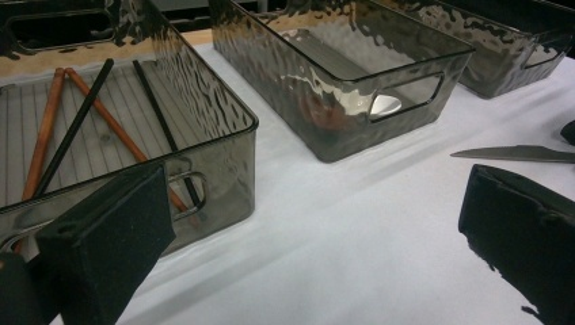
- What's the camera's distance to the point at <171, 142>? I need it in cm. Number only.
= 24.4
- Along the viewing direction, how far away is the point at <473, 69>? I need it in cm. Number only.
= 34.3
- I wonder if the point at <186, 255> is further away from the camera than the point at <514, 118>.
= Nope
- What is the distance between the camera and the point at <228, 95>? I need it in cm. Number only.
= 17.8
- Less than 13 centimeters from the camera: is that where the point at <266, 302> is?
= Nope
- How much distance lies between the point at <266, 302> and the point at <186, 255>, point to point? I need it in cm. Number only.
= 5.7
